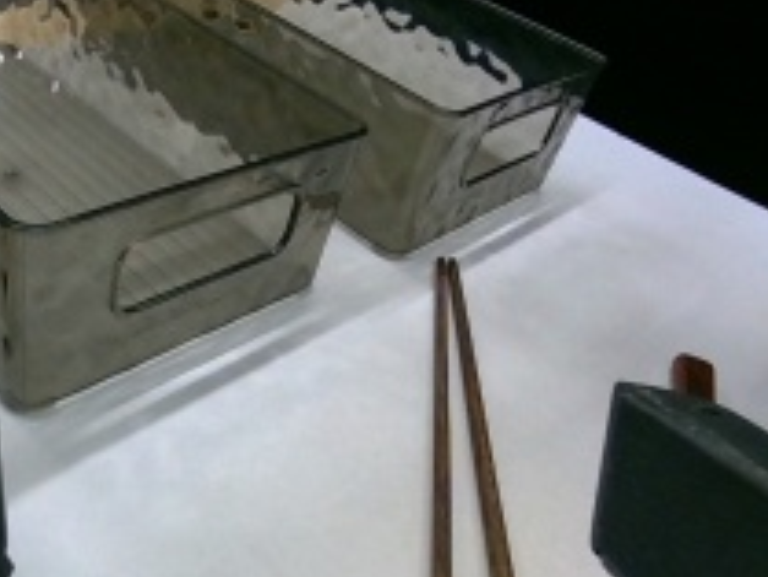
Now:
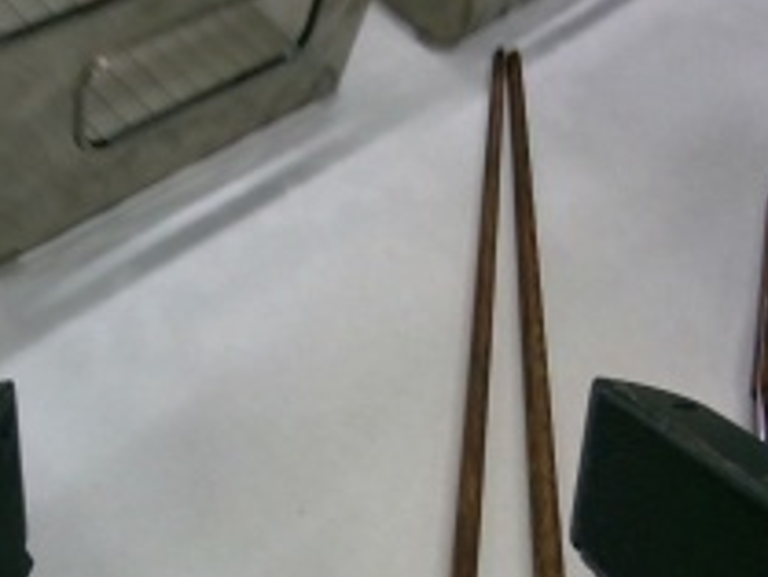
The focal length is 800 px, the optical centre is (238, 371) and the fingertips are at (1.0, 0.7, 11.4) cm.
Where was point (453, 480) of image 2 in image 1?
out of view
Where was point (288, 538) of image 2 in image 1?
out of view
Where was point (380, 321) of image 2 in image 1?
[356, 457]
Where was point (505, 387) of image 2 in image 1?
[465, 507]
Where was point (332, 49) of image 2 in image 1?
[306, 253]
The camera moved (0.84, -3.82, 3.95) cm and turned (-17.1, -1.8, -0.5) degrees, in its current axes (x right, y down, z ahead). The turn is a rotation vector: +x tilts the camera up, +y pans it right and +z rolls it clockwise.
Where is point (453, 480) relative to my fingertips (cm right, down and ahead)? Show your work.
Match in image 1: out of view, so can't triangulate
Estimated depth ≈ 21.6 cm
Right of the camera = (x - centre x) · depth / focal length = (453 - 238) · 21.6 / 800 = 5.8 cm
Down from the camera = (y - centre y) · depth / focal length = (480 - 371) · 21.6 / 800 = 2.9 cm
From the fingertips = (right, down, depth) - fingertips = (5.8, 2.9, 21.6) - (1.0, 0.7, 11.4) = (4.8, 2.2, 10.2) cm
Is that point where the fingertips would close? no
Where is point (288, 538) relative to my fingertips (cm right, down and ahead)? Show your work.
Match in image 1: out of view, so can't triangulate
Estimated depth ≈ 20.0 cm
Right of the camera = (x - centre x) · depth / focal length = (288 - 238) · 20.0 / 800 = 1.2 cm
Down from the camera = (y - centre y) · depth / focal length = (538 - 371) · 20.0 / 800 = 4.2 cm
From the fingertips = (right, down, depth) - fingertips = (1.2, 4.2, 20.0) - (1.0, 0.7, 11.4) = (0.2, 3.5, 8.6) cm
Is that point where the fingertips would close? no
